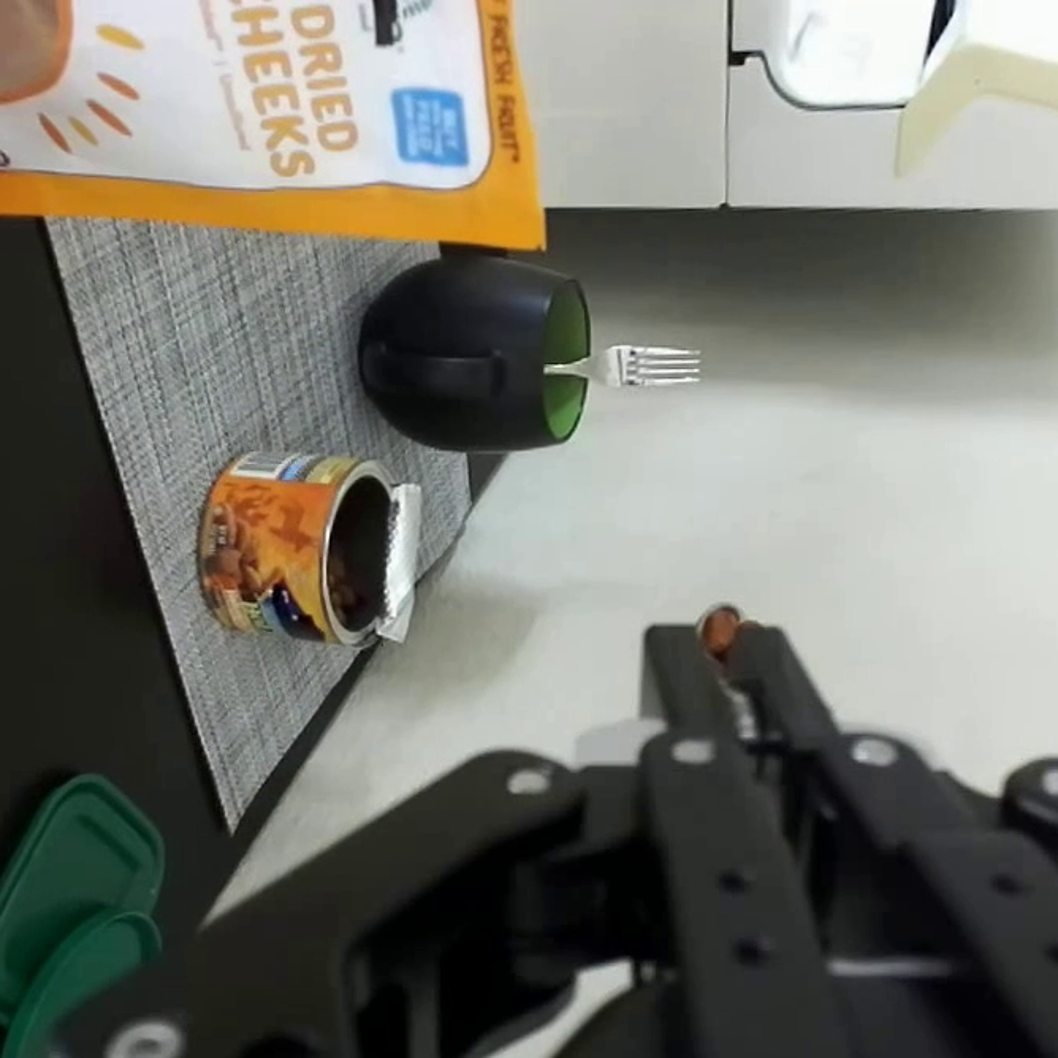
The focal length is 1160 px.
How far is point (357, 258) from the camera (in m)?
0.608
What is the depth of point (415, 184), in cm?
30.2
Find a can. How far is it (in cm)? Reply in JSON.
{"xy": [270, 545], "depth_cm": 48.7}
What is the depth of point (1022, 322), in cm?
97.5
